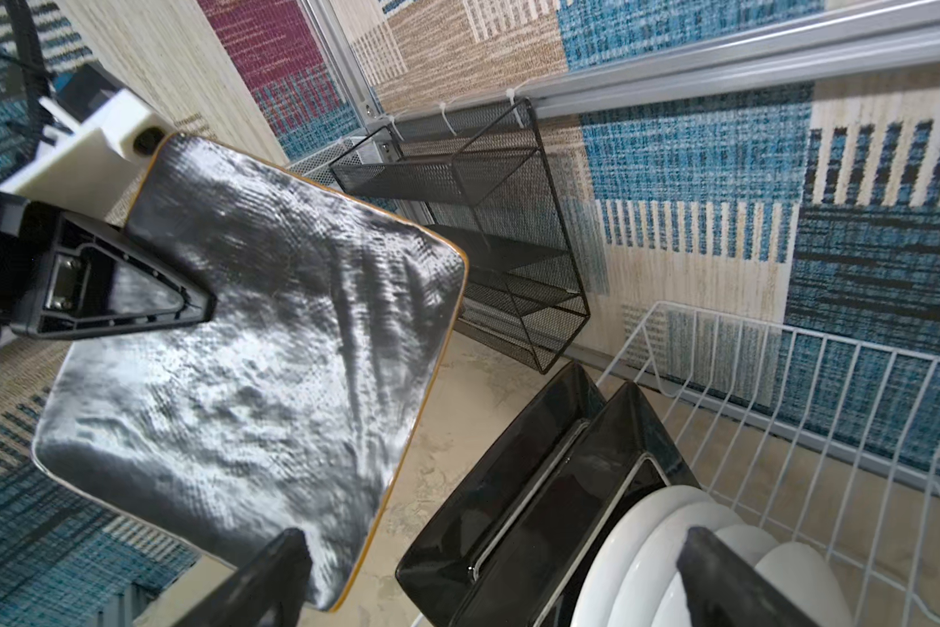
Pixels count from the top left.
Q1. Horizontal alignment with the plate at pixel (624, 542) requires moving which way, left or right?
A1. Right

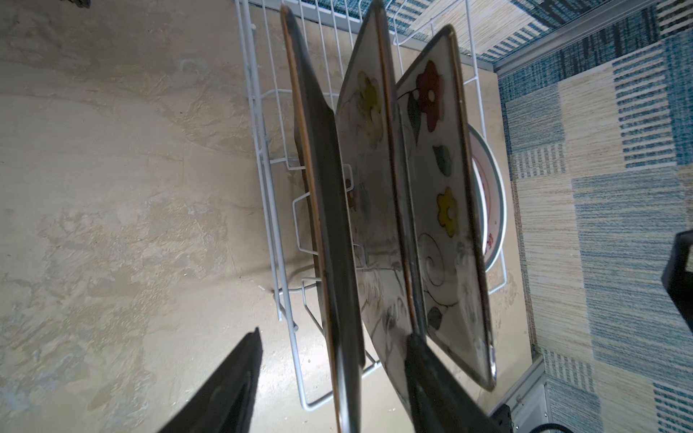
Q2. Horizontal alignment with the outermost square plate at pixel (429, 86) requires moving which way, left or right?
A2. Right

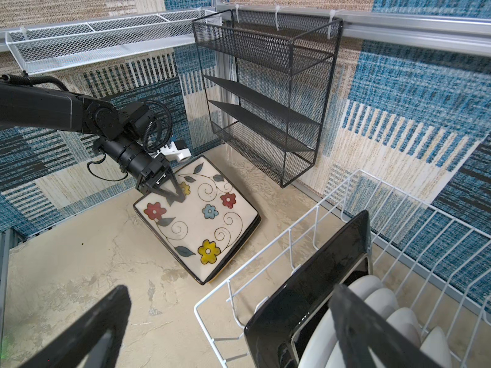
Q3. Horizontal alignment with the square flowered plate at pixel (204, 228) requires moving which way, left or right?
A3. Left

